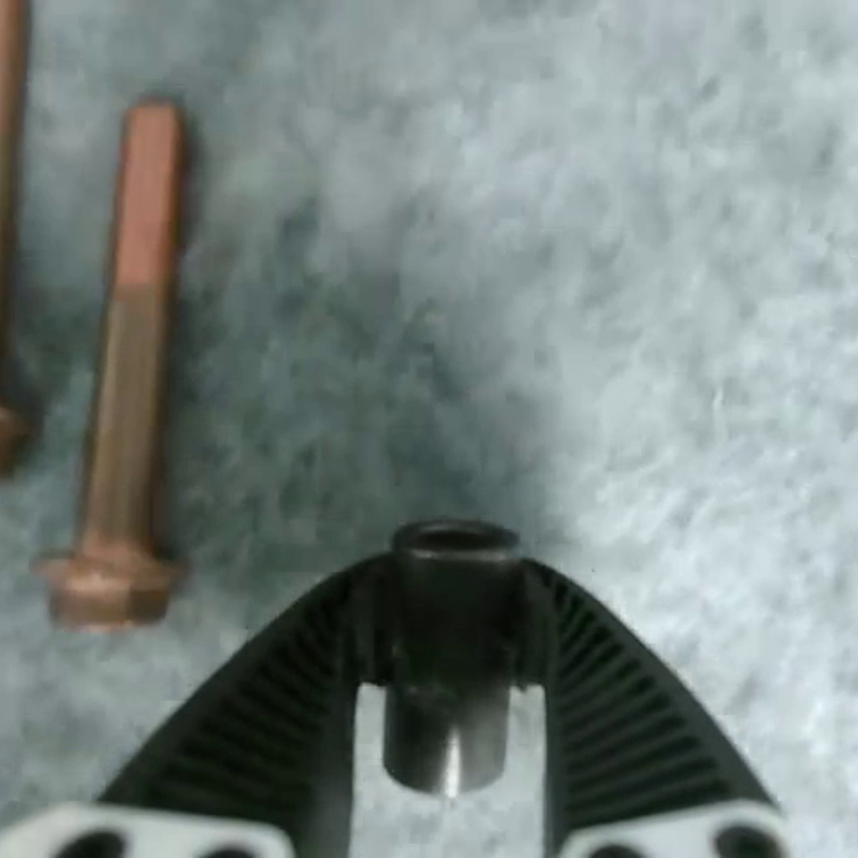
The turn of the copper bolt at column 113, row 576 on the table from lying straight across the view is 90°.
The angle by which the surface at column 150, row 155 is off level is 3°.
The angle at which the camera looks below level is 87°.
